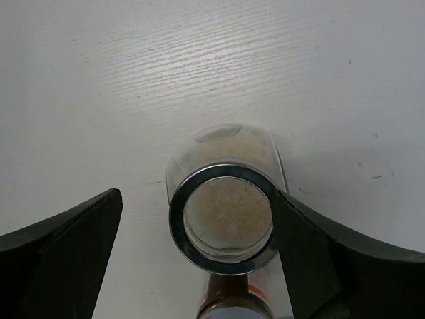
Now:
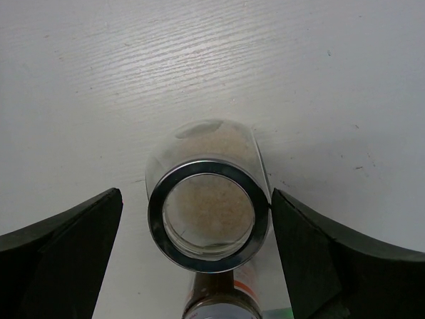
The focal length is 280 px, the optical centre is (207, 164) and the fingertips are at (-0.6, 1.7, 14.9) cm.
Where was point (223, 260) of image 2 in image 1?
[241, 263]
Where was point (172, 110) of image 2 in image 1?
[192, 114]
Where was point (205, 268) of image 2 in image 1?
[222, 270]
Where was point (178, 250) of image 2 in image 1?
[197, 251]
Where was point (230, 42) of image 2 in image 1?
[251, 49]
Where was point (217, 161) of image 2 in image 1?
[237, 165]
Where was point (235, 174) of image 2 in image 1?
[256, 178]
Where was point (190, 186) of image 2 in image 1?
[206, 190]
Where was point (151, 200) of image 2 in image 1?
[173, 202]
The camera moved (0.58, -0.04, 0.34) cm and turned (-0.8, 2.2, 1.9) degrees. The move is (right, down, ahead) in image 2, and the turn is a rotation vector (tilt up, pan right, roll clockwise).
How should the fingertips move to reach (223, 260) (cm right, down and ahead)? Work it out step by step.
Match in image 1: (241, 263)
Lens distortion: small
With the camera's turn undone = (241, 263) rotated by (0.8, -2.2, -1.9) degrees = (233, 257)
Disparity in x = 233 − 223 = 10 px
Pixels from centre = 233 − 207 = 26 px
Depth = (focal length × move right − pixels from centre × move ahead) / disparity = (280 × 0.58 − 26 × 0.34) / 10 = (162.4 − 8.84) / 10 = 153.56 / 10 = 15.4 cm
Right of the camera = (x − centre x) × depth / focal length = (223 − 207) × 15.4 / 280 = 0.9 cm
Down from the camera = (y − centre y) × depth / focal length = (260 − 164) × 15.4 / 280 = 5.3 cm
From the fingertips = (right, down, depth) − fingertips = (0.9, 5.3, 15.4) − (-0.6, 1.7, 14.9) = (1.5, 3.6, 0.5) cm
Would closing now pinch that exact spot? no
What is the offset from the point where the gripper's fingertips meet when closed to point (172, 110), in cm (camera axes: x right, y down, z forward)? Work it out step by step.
Match in image 1: (192, 114)
Lens distortion: small
With the camera's turn undone = (192, 114) rotated by (0.8, -2.2, -1.9) degrees = (179, 111)
Disparity in x = 179 − 172 = 7 px, too small to triangulate
Depth ≈ 24.7 cm
Right of the camera = (x − centre x) × depth / focal length = (172 − 207) × 24.7 / 280 = -3.1 cm
Down from the camera = (y − centre y) × depth / focal length = (110 − 164) × 24.7 / 280 = -4.8 cm
From the fingertips = (right, down, depth) − fingertips = (-3.1, -4.8, 24.7) − (-0.6, 1.7, 14.9) = (-2.5, -6.5, 9.8) cm
Would closing now pinch that exact spot? no
